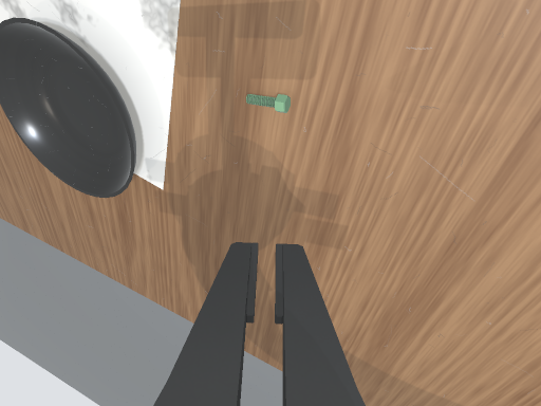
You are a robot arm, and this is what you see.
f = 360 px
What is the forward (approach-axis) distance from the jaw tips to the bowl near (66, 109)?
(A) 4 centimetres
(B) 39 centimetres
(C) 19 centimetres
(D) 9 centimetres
(C) 19 centimetres

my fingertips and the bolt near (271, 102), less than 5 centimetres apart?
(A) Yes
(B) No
(B) No

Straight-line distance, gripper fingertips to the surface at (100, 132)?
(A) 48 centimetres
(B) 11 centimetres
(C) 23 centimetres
(C) 23 centimetres

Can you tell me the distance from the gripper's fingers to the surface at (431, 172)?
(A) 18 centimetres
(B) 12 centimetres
(B) 12 centimetres

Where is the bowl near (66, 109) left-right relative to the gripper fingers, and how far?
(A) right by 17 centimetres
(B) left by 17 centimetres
(B) left by 17 centimetres

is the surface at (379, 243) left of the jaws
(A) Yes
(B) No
(B) No

